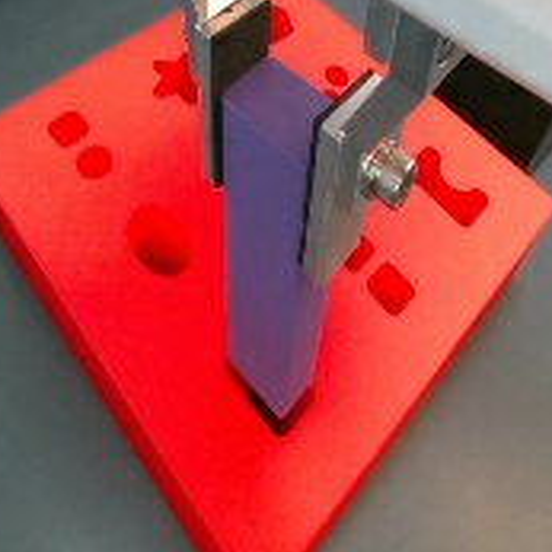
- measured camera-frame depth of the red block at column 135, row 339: 0.210 metres
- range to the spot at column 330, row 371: 0.215 metres
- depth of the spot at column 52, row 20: 0.384 metres
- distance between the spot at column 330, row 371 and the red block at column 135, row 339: 0.084 metres
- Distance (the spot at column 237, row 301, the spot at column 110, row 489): 0.103 metres
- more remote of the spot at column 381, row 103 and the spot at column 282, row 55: the spot at column 282, row 55
